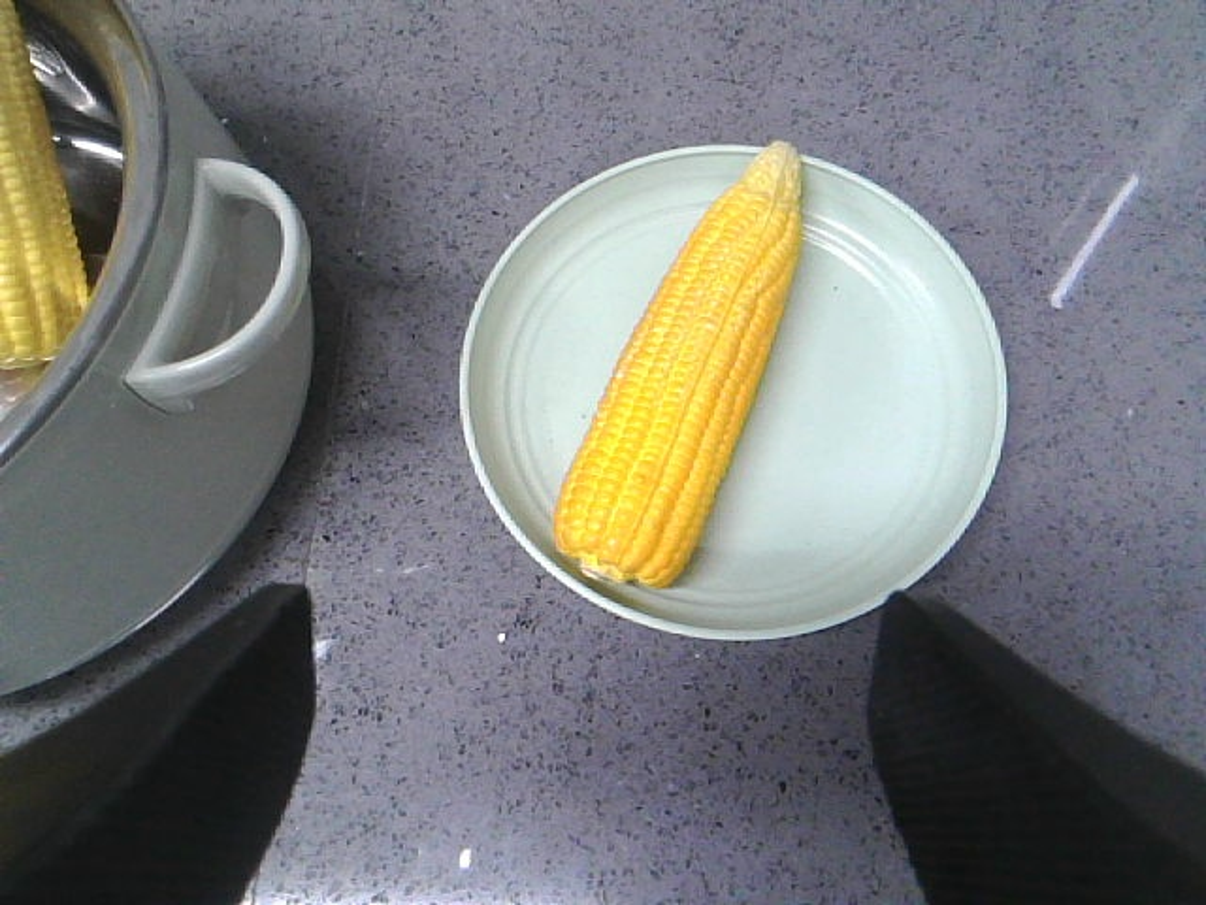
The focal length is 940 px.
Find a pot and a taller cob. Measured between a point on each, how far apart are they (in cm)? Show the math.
Pot: at (144, 451), depth ~ 26.8 cm
Taller cob: at (651, 462), depth ~ 30.6 cm
Difference across the image ~ 14.5 cm
Depth difference = 30.6 - 26.8 = 3.8 cm
Total distance = sqrt(difference across the image**2 + depth difference**2) = sqrt(14.5**2 + 3.8**2) = 15.0 cm
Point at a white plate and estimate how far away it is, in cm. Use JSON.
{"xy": [869, 451], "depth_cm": 34.9}
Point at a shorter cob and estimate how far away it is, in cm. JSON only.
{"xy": [44, 283], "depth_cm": 29.9}
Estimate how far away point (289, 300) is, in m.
0.256
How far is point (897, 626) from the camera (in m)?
0.117
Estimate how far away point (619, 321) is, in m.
0.375
